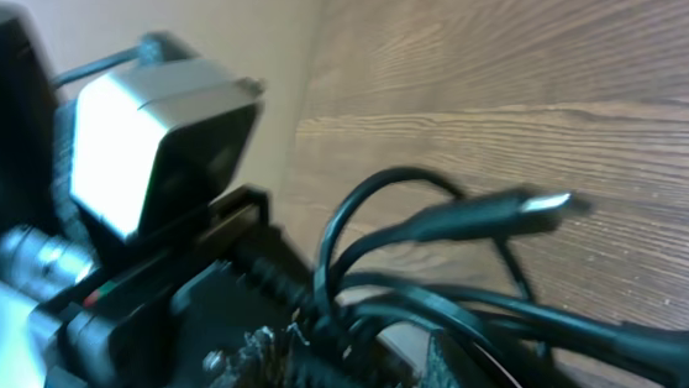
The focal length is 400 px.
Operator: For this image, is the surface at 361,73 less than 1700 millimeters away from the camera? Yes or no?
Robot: yes
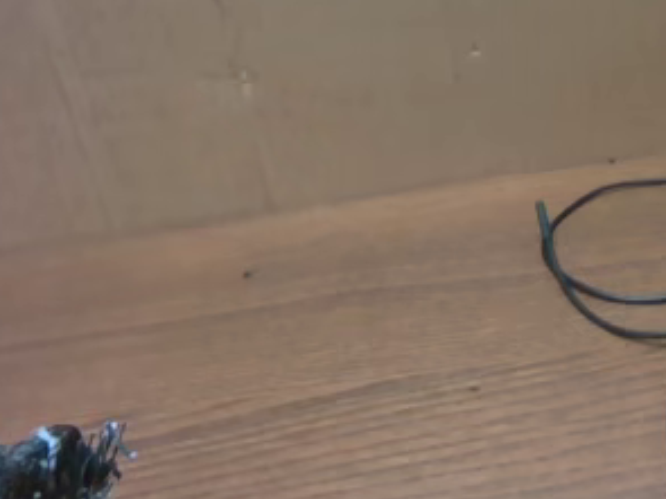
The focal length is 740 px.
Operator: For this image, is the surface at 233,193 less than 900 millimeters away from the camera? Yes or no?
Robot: yes
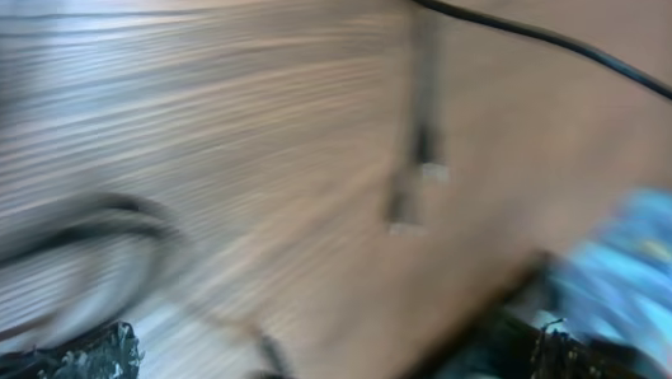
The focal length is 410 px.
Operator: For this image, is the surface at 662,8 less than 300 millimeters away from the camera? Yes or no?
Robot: no
